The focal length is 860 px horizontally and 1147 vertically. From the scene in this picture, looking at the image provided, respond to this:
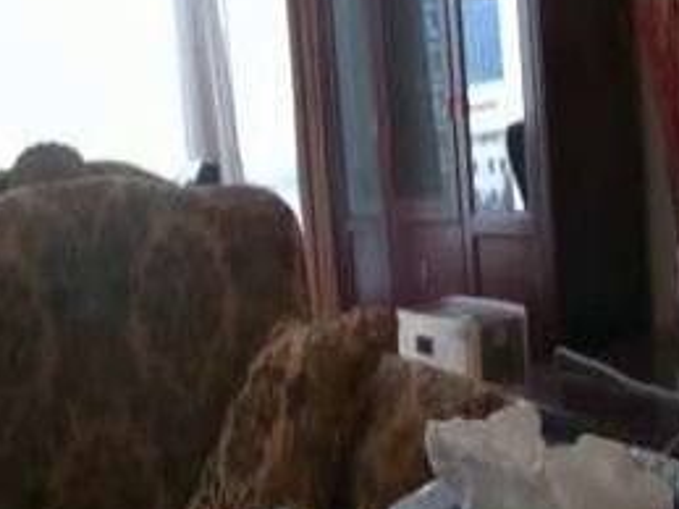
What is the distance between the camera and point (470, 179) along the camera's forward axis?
3.008 meters

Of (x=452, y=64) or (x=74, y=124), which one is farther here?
(x=74, y=124)

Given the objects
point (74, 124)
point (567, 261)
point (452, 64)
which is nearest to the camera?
point (567, 261)

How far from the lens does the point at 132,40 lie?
3.935m

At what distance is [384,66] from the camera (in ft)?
11.548

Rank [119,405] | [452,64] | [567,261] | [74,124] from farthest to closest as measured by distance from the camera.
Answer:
1. [74,124]
2. [452,64]
3. [567,261]
4. [119,405]

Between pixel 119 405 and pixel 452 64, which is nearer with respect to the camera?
pixel 119 405

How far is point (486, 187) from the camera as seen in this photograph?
2938mm

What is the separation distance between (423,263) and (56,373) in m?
1.870

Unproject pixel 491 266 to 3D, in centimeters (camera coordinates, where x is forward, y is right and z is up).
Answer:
(292.9, 53.1, -2.8)

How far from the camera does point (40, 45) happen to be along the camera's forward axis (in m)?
3.787

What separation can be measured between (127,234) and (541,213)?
53.32 inches

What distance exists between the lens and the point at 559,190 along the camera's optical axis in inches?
103.36

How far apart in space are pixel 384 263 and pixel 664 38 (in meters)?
1.543

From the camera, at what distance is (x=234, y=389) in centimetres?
182.4

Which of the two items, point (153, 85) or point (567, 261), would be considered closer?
point (567, 261)

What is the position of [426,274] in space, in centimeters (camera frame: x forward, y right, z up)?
(333.3, 34.5, -5.5)

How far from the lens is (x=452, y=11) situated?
2990 mm

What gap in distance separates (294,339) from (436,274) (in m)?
1.707

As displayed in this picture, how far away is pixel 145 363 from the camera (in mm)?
1777

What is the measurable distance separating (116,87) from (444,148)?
5.263 ft

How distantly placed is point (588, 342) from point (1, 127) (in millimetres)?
2532

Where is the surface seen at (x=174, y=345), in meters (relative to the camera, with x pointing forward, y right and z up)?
(1.806, -0.339, -0.140)
